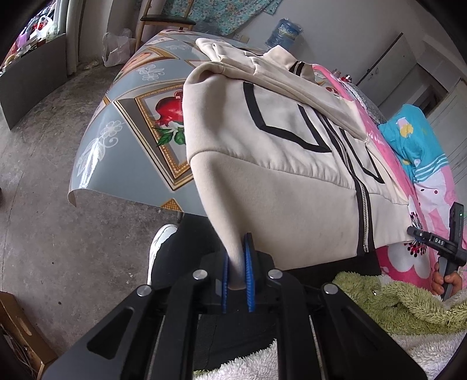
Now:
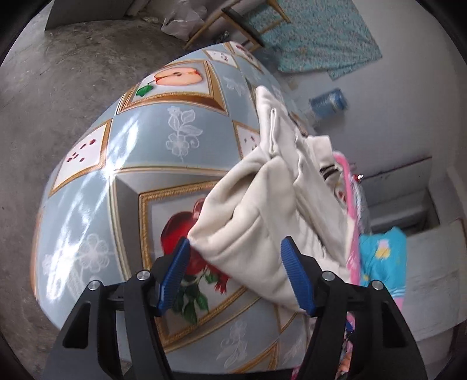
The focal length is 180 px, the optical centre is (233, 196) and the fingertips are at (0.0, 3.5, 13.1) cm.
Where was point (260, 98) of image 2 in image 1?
[201, 44]
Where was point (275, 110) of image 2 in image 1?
[216, 44]
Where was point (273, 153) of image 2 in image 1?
[223, 59]
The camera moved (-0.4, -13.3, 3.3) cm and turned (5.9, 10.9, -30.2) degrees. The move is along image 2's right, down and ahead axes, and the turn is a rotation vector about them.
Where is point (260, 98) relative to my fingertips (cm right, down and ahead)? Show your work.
Same point in image 1: (201, 44)
Lens distortion: too large to triangulate
Depth ≈ 27.1 cm
Right of the camera ≈ 4.6 cm
Down from the camera ≈ -16.6 cm
From the fingertips = (right, down, depth) − fingertips = (4.6, -16.6, 27.1) − (0.0, 3.5, 13.1) = (4.6, -20.1, 14.0) cm
Between the fingers? no
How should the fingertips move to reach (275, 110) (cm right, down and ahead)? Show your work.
Same point in image 1: (216, 44)
Lens distortion: too large to triangulate
Depth ≈ 26.9 cm
Right of the camera ≈ 7.1 cm
Down from the camera ≈ -14.3 cm
From the fingertips = (right, down, depth) − fingertips = (7.1, -14.3, 26.9) − (0.0, 3.5, 13.1) = (7.1, -17.8, 13.8) cm
Between the fingers? no
